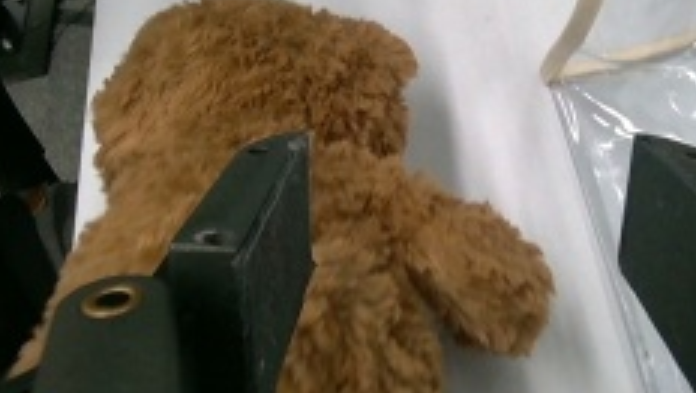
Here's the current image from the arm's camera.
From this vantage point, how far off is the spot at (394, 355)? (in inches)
7.4 inches

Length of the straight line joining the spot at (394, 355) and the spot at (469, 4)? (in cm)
26.7 centimeters

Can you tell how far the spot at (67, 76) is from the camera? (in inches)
54.0 inches

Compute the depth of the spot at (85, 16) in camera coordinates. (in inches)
56.7 inches

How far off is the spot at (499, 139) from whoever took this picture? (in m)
0.346 meters

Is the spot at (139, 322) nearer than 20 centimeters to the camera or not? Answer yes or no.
Yes

